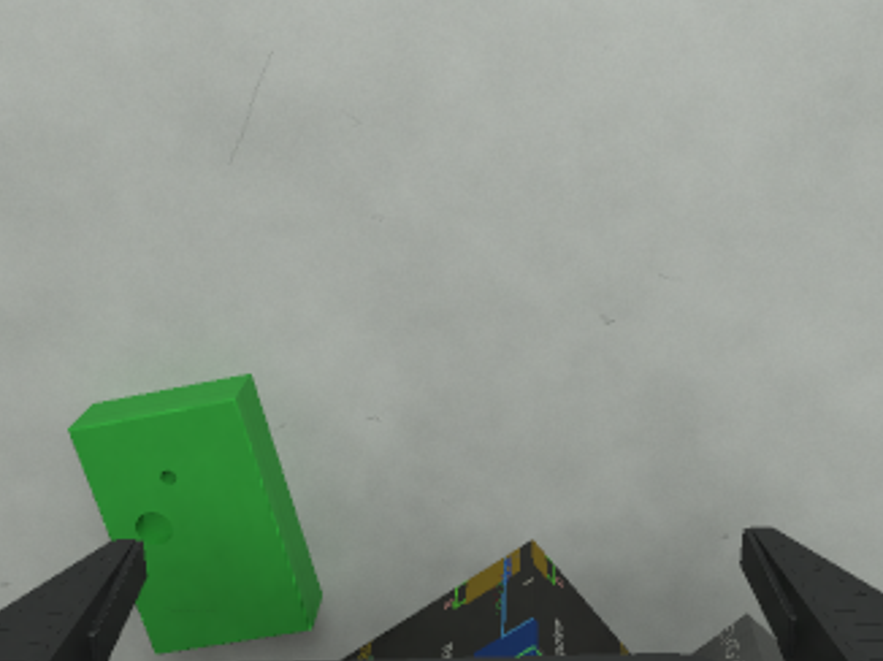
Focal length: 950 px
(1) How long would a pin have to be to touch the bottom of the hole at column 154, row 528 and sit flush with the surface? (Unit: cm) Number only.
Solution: 0.4
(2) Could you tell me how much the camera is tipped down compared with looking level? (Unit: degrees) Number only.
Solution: 67
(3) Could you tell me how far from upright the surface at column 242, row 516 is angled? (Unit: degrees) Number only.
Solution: 90
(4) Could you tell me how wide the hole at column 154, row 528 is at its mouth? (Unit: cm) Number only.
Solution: 0.9
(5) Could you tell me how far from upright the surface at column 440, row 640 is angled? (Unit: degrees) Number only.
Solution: 0
